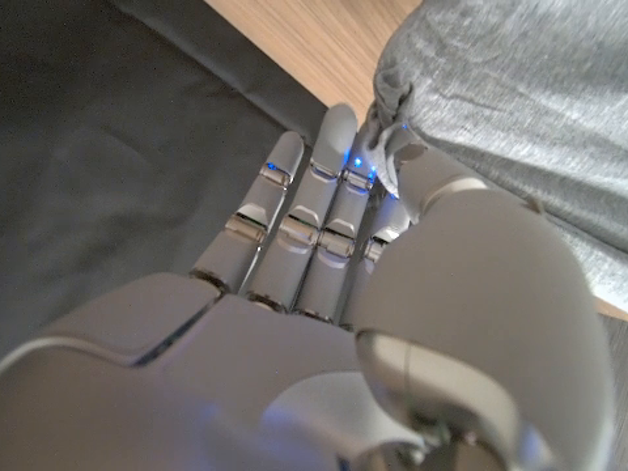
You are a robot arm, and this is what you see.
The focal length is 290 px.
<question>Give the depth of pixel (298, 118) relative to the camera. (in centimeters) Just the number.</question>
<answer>33.0</answer>
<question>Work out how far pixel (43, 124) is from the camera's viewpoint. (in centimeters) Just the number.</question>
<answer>24.5</answer>
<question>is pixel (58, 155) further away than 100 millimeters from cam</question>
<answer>Yes</answer>
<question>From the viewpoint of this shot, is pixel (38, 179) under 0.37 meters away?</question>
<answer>Yes</answer>
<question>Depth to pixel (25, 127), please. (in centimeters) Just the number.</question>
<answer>24.1</answer>
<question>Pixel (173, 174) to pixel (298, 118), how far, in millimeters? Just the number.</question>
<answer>141</answer>
